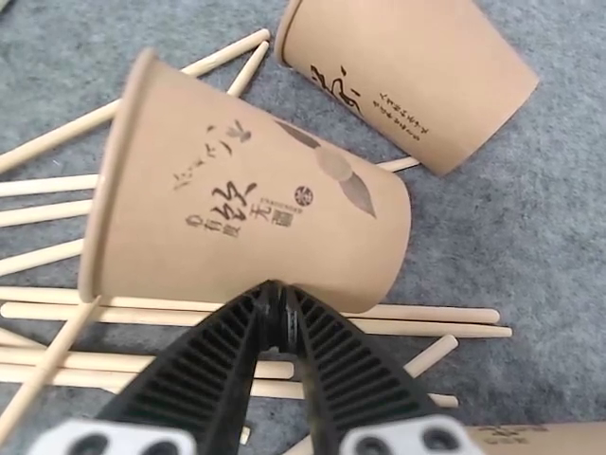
Prompt: Find which of the point at (298, 409) and the point at (324, 265) lies farther from the camera.
Response: point at (298, 409)

Prompt: Find the depth of the point at (169, 373). I need it in millimetres. Leave out the unit.
Response: 90

Prompt: Can you tell how far the point at (523, 191) is from the camera? I need it in millimetres. Leave out the unit.
Response: 197

Prompt: Depth of the point at (226, 18) minus depth of the point at (510, 57)? I need it in millimetres. Leave out the unit.
Response: 62

Prompt: Depth reading at the point at (347, 75)? I need it in millimetres. Leave out the unit.
Response: 167

Prompt: Measure the point at (298, 409) to the point at (523, 191), straight line. I need it in millimetres. Leave out the unit.
Response: 137

Prompt: Find the real distance, not the image one, between the point at (510, 57) and the point at (169, 373). I need it in millimetres. Leave out the unit.
Response: 148

